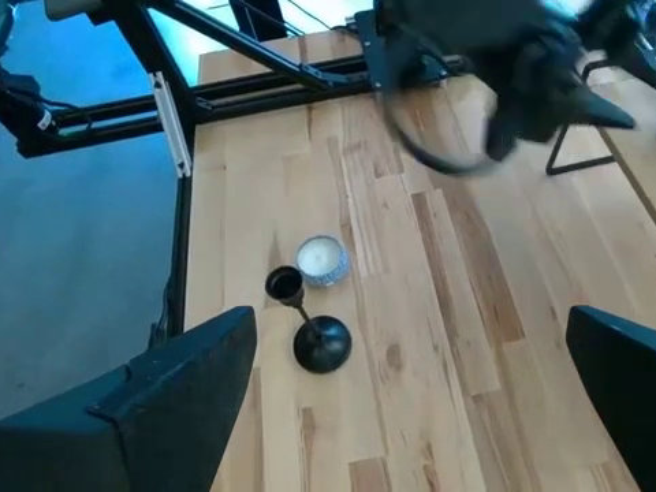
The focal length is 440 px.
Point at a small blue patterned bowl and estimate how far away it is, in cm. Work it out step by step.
Position in the image: (323, 254)
Opposite edges: (311, 238), (334, 282)
Apparent size = √((334 − 311)² + (282 − 238)²) = 50 px
True size ≈ 6.7 cm
Depth = focal length × true size / apparent size = 440 × 6.7 / 50 = 59.0 cm
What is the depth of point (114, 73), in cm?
222.8
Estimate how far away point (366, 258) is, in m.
0.590
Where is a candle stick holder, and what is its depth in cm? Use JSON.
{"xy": [323, 339], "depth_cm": 51.1}
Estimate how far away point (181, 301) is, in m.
0.580
